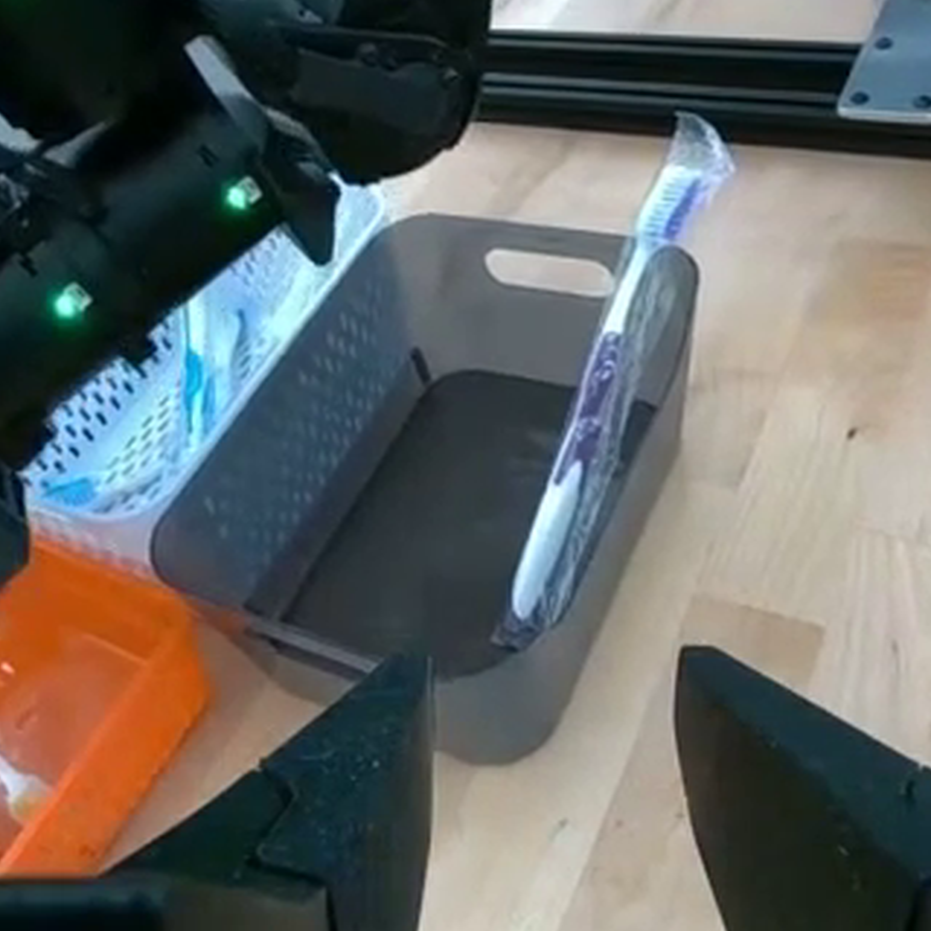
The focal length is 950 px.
Along the gripper's pointing direction, the orange bin at (68, 653) lies ahead of the fingertips by 24.8 cm.
To grasp the orange bin at (68, 653), the jaws have to slide left.
To line the gripper up with the grey bin at (347, 519), it needs to move 6.0 cm left.
The range from the camera to the grey bin at (347, 519) is 40.5 cm.
